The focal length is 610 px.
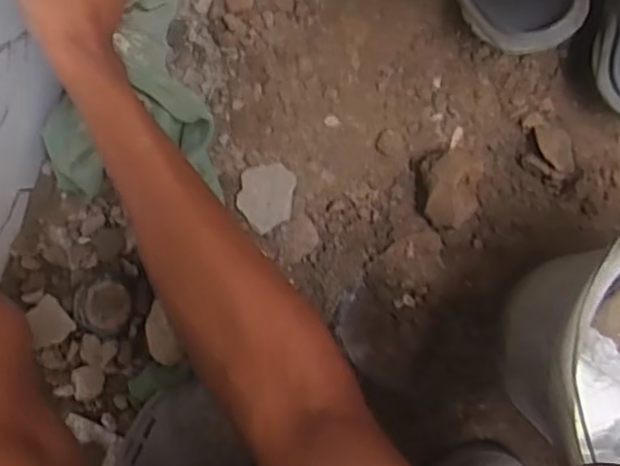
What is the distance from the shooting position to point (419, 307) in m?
0.58

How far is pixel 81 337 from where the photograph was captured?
587 millimetres

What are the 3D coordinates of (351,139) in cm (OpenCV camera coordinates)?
(4.0, -9.5, 60.7)

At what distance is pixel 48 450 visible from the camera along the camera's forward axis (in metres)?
0.28

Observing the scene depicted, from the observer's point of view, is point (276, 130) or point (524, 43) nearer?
point (524, 43)

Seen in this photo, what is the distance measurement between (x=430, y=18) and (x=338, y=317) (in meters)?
0.31

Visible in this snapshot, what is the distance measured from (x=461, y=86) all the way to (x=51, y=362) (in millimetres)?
484

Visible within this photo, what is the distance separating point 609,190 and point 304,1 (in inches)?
13.54

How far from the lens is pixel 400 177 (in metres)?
0.62

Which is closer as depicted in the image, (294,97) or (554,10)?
(554,10)

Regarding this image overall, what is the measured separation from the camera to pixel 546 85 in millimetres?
603

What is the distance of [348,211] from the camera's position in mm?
610

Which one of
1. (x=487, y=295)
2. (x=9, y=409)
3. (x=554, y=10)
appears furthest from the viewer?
(x=487, y=295)

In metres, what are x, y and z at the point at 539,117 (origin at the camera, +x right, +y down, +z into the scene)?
(0.223, -0.115, 0.606)

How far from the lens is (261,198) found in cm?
60.3

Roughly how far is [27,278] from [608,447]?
55.6 cm

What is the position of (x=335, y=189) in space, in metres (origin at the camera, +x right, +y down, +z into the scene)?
(0.024, -0.045, 0.608)

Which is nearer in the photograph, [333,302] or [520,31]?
[520,31]

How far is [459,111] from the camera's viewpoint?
613 mm

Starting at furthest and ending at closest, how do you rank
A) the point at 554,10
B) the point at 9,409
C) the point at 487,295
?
the point at 487,295 → the point at 554,10 → the point at 9,409

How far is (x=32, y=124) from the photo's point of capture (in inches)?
20.92

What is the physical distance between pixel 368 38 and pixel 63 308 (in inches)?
15.73

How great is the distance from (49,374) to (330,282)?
0.29 m
